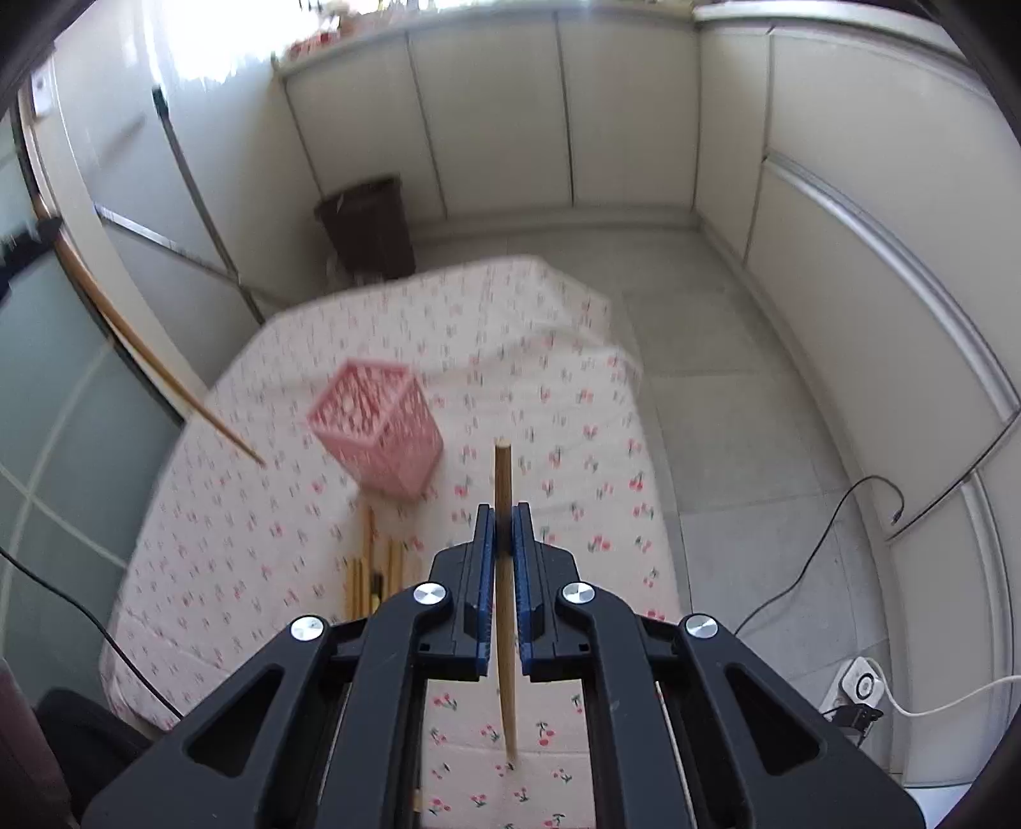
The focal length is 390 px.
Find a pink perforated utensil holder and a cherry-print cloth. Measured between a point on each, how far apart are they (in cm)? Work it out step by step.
Pink perforated utensil holder: pixel (359, 418), depth ≈ 32.0 cm
Cherry-print cloth: pixel (242, 548), depth ≈ 32.5 cm
Offset in the image plane ≈ 19.7 cm
Depth offset = 32.5 - 32.0 = 0.5 cm
Total distance = √(offset in the image plane² + depth offset²) = √(19.7² + 0.5²) = 19.7 cm
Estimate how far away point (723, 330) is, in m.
0.79
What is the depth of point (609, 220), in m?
1.13
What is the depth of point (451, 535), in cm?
31.5
